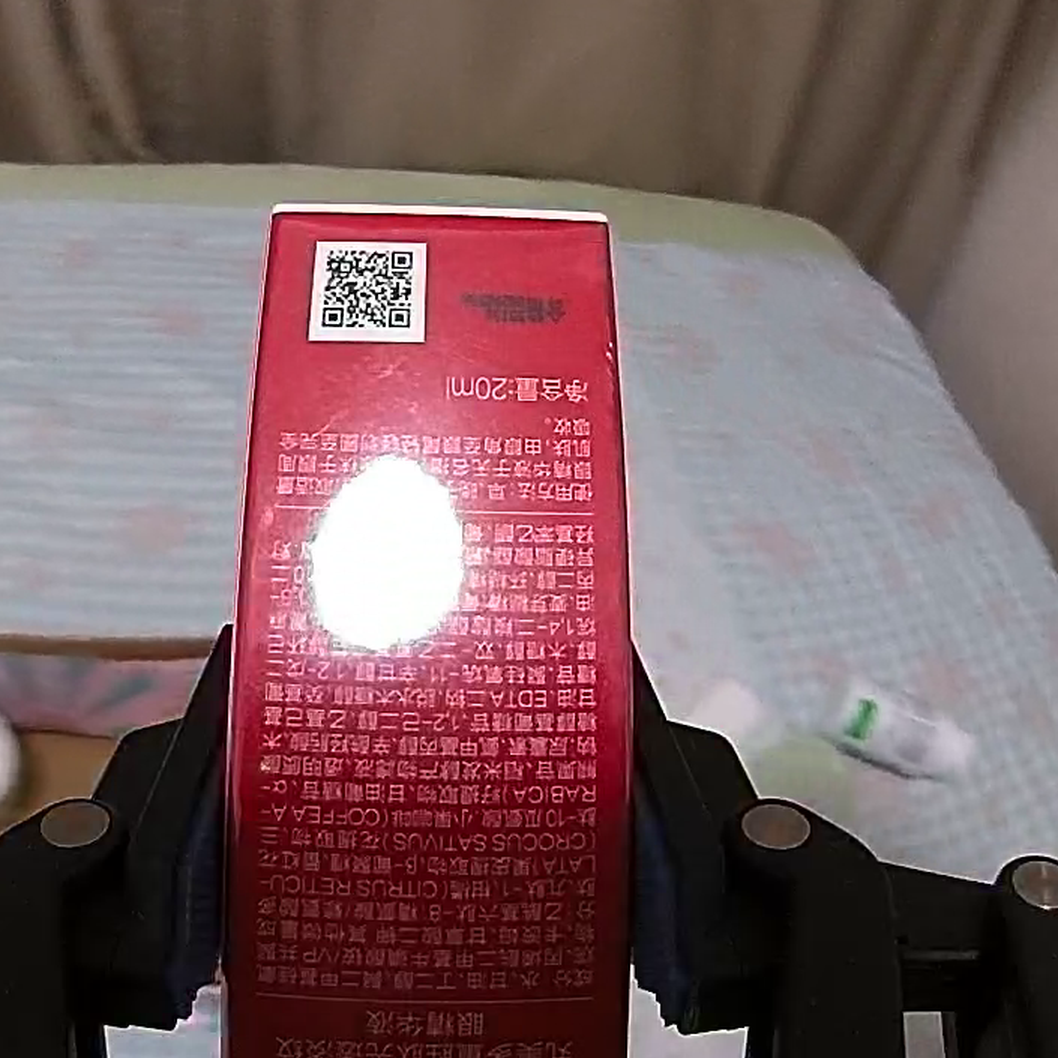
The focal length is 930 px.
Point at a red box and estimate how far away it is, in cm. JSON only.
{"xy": [429, 736], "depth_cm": 9.2}
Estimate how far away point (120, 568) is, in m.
0.562
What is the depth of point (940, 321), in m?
1.030
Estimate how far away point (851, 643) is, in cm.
59.5
